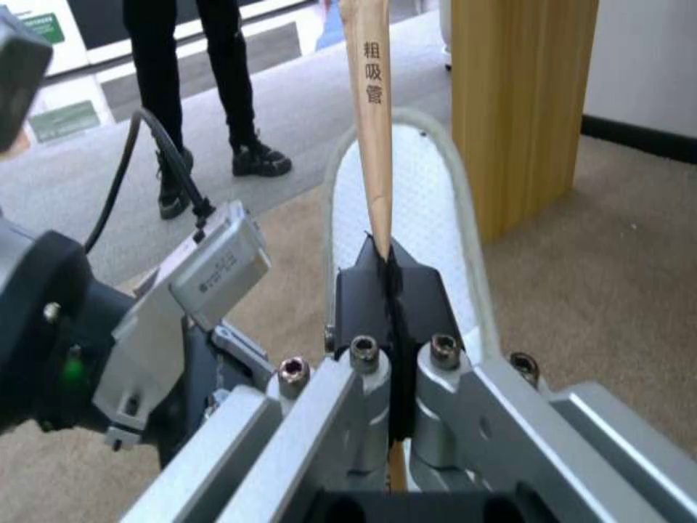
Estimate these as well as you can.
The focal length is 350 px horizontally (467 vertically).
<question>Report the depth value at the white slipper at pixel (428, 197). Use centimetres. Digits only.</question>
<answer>17.9</answer>
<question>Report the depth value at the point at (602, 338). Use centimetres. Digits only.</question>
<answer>58.4</answer>
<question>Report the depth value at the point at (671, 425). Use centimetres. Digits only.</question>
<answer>47.6</answer>
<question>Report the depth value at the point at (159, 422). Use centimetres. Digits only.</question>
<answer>15.6</answer>
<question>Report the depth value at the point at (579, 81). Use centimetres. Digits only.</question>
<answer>81.4</answer>
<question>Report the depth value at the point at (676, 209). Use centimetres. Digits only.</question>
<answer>75.4</answer>
